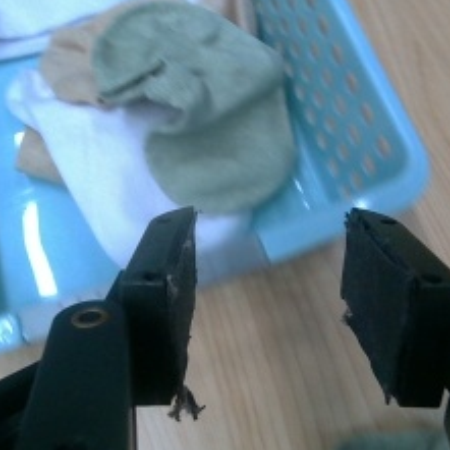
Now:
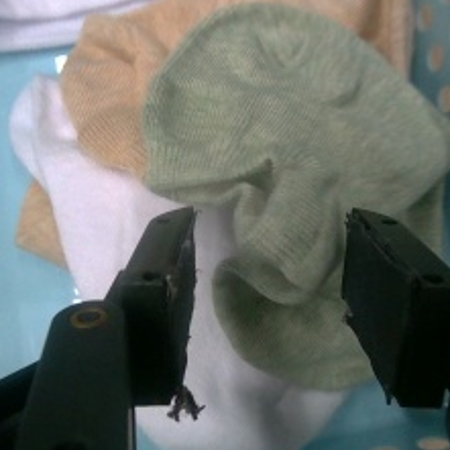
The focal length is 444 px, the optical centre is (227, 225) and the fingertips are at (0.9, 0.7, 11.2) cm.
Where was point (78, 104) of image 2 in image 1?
[51, 75]
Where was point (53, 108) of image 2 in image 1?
[35, 84]
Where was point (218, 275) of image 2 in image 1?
[149, 135]
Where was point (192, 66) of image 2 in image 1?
[118, 34]
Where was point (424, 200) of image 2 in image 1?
[268, 96]
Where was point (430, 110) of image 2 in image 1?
[261, 44]
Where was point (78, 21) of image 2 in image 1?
[45, 37]
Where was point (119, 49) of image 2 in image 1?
[75, 44]
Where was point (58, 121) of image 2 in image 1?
[39, 89]
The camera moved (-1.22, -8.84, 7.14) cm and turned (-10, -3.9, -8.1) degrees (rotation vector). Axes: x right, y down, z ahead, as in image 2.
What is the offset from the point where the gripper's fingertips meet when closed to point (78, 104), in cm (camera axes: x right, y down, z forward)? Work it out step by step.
In image 1: (51, 75)
Lens distortion: small
Corrected for the turn = (51, 75) rotated by (10, 3.9, 8.1) degrees = (102, -36)
Shift in y = -36 − 104 = -140 px
Pixels from centre = -36 − 225 = -261 px
Depth = (focal length × move down − pixels from centre × move ahead) / shift = (444 × (-8.84) − (-261) × 7.14) / (-140) = (-3924.96 − (-1863.54)) / (-140) = -2061.42 / (-140) = 14.7 cm
Right of the camera = (x − centre x) × depth / focal length = (78 − 227) × 14.7 / 444 = -4.9 cm
Down from the camera = (y − centre y) × depth / focal length = (104 − 225) × 14.7 / 444 = -4.0 cm
Offset = (right, down, depth) − fingertips = (-4.9, -4.0, 14.7) − (0.9, 0.7, 11.2) = (-5.8, -4.7, 3.5) cm
Between the fingers? no
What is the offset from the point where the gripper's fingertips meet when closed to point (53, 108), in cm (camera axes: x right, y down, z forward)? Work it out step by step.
In image 1: (35, 84)
Lens distortion: small
Corrected for the turn = (35, 84) rotated by (10, 3.9, 8.1) degrees = (85, -28)
Shift in y = -28 − 108 = -136 px
Pixels from centre = -28 − 225 = -253 px
Depth = (focal length × move down − pixels from centre × move ahead) / shift = (444 × (-8.84) − (-253) × 7.14) / (-136) = (-3924.96 − (-1806.42)) / (-136) = -2118.54 / (-136) = 15.6 cm
Right of the camera = (x − centre x) × depth / focal length = (53 − 227) × 15.6 / 444 = -6.1 cm
Down from the camera = (y − centre y) × depth / focal length = (108 − 225) × 15.6 / 444 = -4.1 cm
Offset = (right, down, depth) − fingertips = (-6.1, -4.1, 15.6) − (0.9, 0.7, 11.2) = (-7.0, -4.8, 4.4) cm
Between the fingers? no
